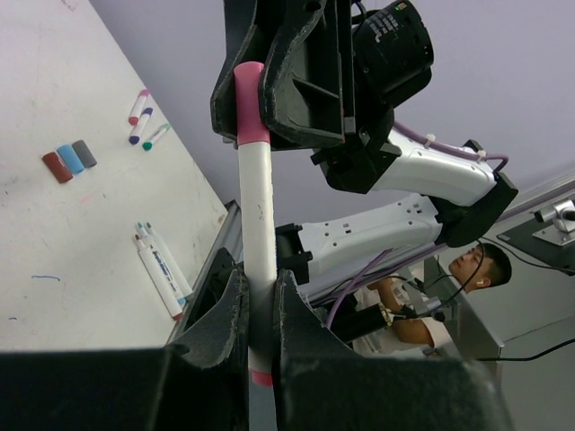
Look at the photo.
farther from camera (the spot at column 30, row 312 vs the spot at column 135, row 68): the spot at column 135, row 68
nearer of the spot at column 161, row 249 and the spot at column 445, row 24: the spot at column 161, row 249
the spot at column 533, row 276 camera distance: 246.8 cm
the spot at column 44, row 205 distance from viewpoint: 31.8 cm
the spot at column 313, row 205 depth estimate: 79.4 cm
